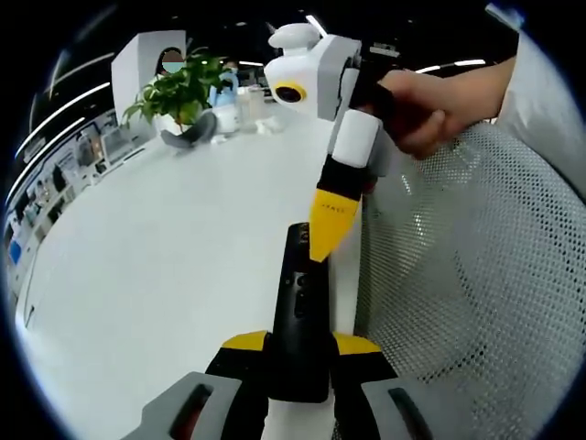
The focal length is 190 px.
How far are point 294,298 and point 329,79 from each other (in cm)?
15.8

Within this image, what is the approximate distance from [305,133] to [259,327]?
1.574ft

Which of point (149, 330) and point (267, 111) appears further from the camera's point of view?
point (267, 111)

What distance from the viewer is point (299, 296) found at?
0.125 m

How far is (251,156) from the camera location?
35.3 cm

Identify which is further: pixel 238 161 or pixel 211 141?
pixel 211 141

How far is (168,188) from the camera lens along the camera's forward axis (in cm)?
28.3

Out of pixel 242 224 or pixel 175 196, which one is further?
pixel 175 196

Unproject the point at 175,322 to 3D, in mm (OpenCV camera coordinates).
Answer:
(-107, 71, 124)

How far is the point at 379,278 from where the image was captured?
16.7cm

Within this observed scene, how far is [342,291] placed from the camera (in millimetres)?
150

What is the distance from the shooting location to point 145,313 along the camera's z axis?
0.124 meters

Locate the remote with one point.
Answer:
[298, 302]

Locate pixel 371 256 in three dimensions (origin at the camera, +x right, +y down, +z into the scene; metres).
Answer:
(0.069, 0.020, 0.188)

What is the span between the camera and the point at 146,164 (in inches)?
16.44

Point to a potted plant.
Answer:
(183,87)

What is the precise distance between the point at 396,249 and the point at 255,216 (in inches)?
6.12

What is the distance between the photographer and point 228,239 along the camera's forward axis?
0.191 m

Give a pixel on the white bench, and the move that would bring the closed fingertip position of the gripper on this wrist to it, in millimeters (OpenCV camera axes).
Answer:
(156, 266), offset (-157, -18, 39)

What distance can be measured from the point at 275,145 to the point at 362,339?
1.345ft
